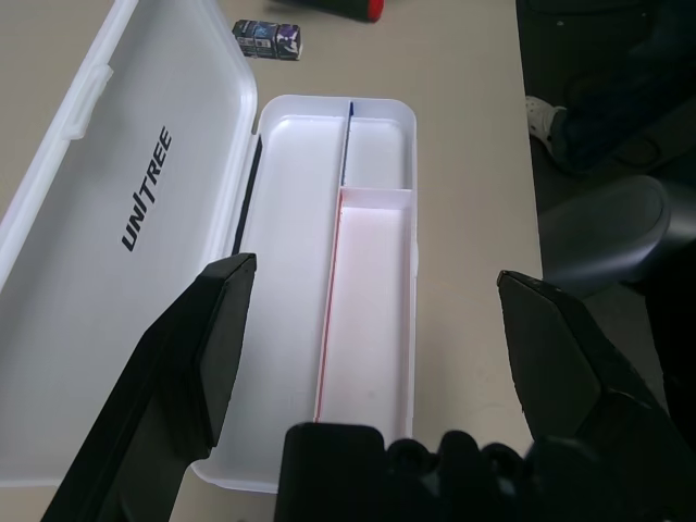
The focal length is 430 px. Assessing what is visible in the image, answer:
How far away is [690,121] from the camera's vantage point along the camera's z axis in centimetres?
112.3

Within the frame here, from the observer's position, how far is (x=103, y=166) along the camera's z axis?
142 millimetres

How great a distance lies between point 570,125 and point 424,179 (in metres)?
1.004

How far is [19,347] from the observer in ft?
0.363

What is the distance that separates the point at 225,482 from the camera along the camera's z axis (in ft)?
0.543

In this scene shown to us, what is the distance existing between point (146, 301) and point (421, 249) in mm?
127

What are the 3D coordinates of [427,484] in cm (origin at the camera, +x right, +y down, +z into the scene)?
(1.1, 2.9, 5.6)

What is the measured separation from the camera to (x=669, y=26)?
772 mm

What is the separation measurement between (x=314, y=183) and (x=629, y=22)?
4.976 feet

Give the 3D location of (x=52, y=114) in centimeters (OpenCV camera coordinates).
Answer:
(-18.2, -9.1, 26.5)

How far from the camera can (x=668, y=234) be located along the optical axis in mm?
335

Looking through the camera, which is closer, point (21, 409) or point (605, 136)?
point (21, 409)

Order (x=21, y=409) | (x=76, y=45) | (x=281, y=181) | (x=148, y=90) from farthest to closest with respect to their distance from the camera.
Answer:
1. (x=76, y=45)
2. (x=281, y=181)
3. (x=148, y=90)
4. (x=21, y=409)

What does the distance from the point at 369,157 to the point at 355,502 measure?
8.09 inches

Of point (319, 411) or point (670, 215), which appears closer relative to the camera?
point (319, 411)

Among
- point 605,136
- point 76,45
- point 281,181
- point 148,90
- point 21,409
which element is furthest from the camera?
point 605,136

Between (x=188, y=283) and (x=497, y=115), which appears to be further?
(x=497, y=115)

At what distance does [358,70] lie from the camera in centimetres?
27.5

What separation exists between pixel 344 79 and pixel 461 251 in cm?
13.8

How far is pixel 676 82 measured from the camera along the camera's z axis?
0.797 metres

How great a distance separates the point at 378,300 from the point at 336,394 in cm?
4.6

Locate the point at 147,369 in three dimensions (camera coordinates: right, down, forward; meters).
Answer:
(-0.036, 0.019, 0.076)

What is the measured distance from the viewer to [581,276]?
1.265 ft
